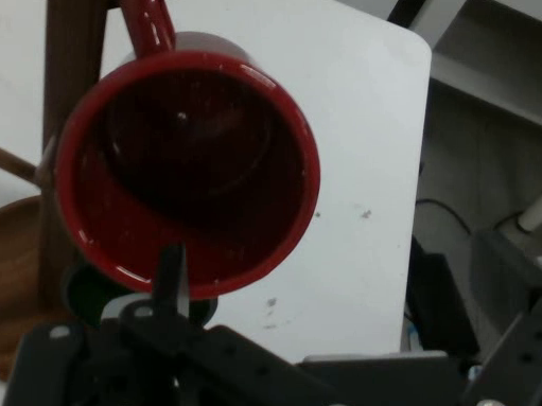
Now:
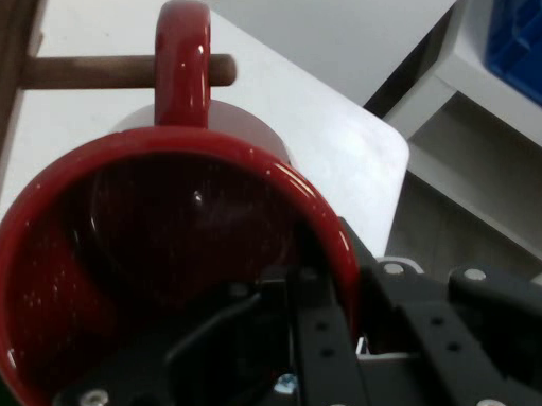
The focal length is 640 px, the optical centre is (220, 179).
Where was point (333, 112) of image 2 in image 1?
[353, 27]
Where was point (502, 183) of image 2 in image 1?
[532, 76]
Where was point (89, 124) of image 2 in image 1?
hidden
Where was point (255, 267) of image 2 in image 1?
hidden
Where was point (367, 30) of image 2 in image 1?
out of view
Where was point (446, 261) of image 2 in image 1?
[489, 163]
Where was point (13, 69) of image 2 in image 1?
out of view
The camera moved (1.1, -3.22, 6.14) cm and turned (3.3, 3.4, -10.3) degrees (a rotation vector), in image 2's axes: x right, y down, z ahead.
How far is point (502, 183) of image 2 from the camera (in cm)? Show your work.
Same point in image 1: (532, 76)
Lens distortion: small
Corrected for the turn = (532, 76) rotated by (-3.3, -3.4, 10.3) degrees = (495, 168)
Disparity in y = 168 - 183 = -15 px
Pixels from centre = 168 - 179 = -11 px
Depth = (focal length * move down - pixels from centre * move ahead) / disparity = (640 * (-3.22) - (-11) * 6.14) / (-15) = (-2060.8 - (-67.54)) / (-15) = -1993.26 / (-15) = 132.9 cm
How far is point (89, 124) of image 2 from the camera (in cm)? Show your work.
Same point in image 1: hidden, so can't triangulate
Depth ~ 52.7 cm
